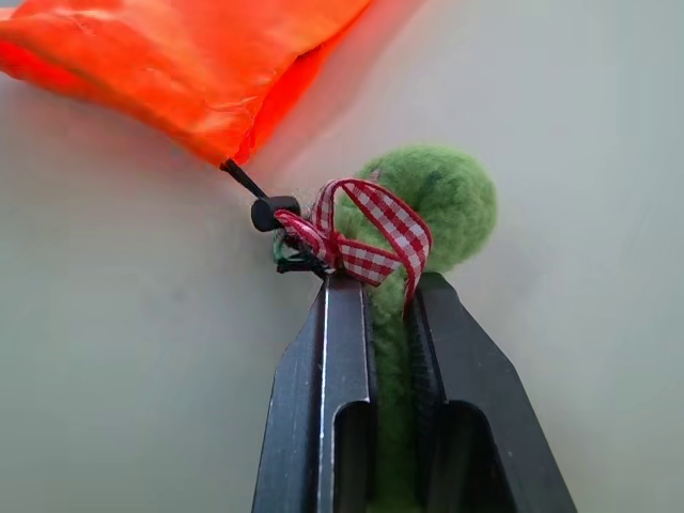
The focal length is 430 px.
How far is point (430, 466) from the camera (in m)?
0.062
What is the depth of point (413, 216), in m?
0.084
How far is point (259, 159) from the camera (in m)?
0.139
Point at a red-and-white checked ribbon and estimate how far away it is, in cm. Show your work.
Location: (402, 227)
Edge pixels: (336, 269), (378, 185)
Size in the image = √((378 - 336)² + (269 - 185)²) = 94 px
True size ≈ 1.9 cm
Distance = focal length × true size / size in the image = 430 × 1.9 / 94 = 8.7 cm
